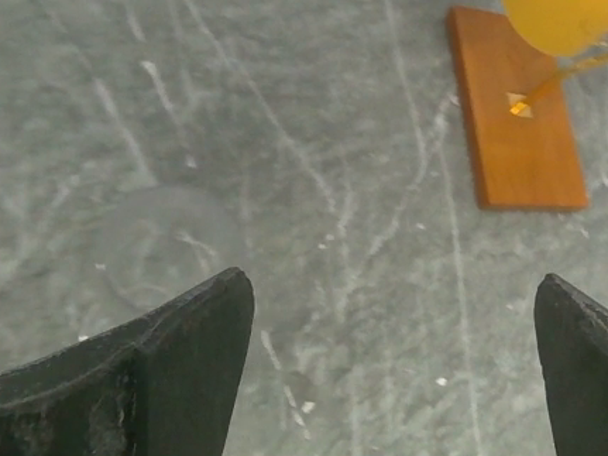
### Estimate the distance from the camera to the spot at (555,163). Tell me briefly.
Approximately 56.7 centimetres.

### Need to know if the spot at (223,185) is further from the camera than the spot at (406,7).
no

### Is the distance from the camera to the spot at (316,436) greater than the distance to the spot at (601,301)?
no

